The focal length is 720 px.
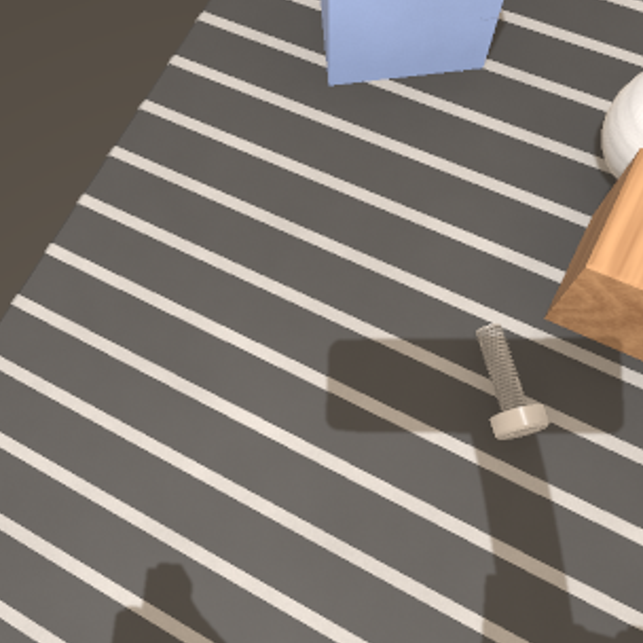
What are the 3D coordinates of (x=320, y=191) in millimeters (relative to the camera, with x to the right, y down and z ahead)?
(-1, -44, 252)

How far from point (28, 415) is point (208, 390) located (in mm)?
60

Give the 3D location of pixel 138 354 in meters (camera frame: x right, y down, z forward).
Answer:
(-0.060, 0.011, 0.231)

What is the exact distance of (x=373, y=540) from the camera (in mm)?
210

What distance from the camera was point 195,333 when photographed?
0.234m

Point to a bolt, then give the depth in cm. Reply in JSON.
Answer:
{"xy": [508, 388], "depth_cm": 21.6}

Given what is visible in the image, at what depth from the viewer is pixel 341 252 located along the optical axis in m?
0.244

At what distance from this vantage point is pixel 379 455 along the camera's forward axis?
0.219m

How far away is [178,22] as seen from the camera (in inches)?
46.23

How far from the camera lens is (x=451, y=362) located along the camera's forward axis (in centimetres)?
23.0

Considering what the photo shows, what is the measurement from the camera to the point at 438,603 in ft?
0.669

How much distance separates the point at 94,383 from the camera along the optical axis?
0.228 meters
